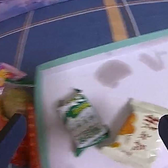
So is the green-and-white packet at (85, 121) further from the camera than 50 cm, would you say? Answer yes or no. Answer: No
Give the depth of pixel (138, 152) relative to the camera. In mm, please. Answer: 171
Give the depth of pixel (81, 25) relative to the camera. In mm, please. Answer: 314
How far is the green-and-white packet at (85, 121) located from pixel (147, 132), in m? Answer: 0.078
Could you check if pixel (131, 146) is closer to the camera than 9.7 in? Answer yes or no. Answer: Yes
